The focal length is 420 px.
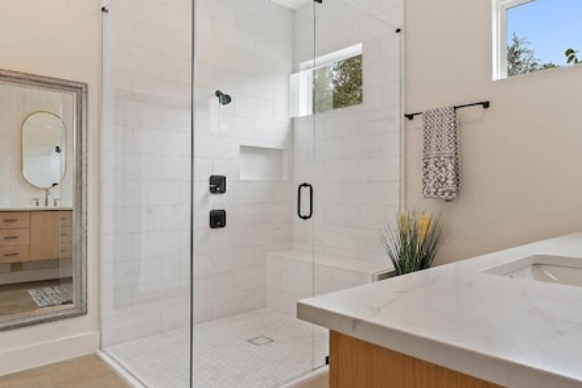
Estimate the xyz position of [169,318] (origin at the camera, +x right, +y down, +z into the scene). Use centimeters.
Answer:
(-73, 75, 262)

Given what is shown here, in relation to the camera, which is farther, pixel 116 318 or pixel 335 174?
pixel 335 174

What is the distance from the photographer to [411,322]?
0.66 meters

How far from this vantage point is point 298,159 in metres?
3.67

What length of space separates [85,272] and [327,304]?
8.53ft

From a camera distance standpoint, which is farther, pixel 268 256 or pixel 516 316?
pixel 268 256

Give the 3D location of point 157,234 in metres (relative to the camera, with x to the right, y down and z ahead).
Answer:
(-0.84, 0.26, 2.77)

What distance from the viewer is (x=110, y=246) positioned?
2993 mm

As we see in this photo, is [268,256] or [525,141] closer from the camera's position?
[525,141]

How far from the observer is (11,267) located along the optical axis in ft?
8.98

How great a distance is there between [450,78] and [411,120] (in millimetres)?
428

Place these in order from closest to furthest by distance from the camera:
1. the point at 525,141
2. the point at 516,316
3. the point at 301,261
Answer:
the point at 516,316 < the point at 525,141 < the point at 301,261

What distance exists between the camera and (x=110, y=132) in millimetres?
2980

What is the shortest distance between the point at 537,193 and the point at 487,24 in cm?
116

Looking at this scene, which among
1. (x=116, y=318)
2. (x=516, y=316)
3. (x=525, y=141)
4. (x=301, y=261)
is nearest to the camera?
(x=516, y=316)

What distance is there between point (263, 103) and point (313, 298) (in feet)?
9.49

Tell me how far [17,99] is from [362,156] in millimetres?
2402

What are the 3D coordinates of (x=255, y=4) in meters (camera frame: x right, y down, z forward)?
(-0.28, -1.55, 3.45)

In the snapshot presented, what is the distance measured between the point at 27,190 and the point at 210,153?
1.15 m

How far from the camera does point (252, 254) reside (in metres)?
3.60

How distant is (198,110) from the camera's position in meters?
2.72

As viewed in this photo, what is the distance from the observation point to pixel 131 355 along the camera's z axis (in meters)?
2.77

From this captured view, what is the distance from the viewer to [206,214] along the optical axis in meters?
3.13
